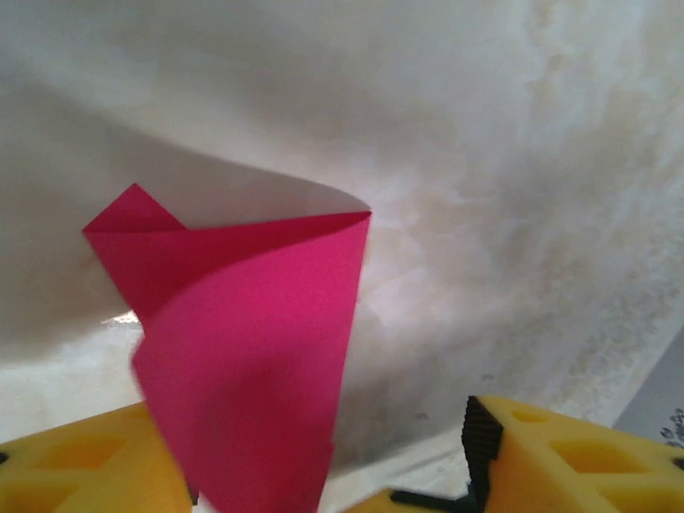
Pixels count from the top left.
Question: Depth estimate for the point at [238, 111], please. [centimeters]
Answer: Estimated at 9.5 centimeters.

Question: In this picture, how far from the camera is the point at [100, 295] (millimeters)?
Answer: Roughly 97 millimeters.

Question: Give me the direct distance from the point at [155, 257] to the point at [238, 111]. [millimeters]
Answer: 37 millimeters

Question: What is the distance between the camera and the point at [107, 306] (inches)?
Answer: It's about 3.9 inches away.

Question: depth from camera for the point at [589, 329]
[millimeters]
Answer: Somewhere near 313 millimeters.

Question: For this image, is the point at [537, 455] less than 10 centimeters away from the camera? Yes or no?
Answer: Yes.

